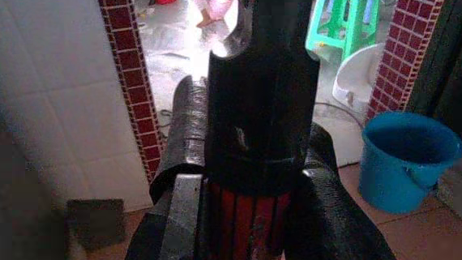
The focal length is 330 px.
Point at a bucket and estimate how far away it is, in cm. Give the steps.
Pixel: (420, 138)
Opposite edges: (365, 200), (431, 119)
Size in the image = √((431 − 365)² + (200 − 119)²) = 104 px
Actual size ≈ 32.2 cm
Distance = focal length × actual size ÷ size in the image = 330 × 32.2 ÷ 104 = 102.2 cm
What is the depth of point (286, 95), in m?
0.061
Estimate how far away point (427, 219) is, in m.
1.017
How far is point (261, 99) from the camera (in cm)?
6.1
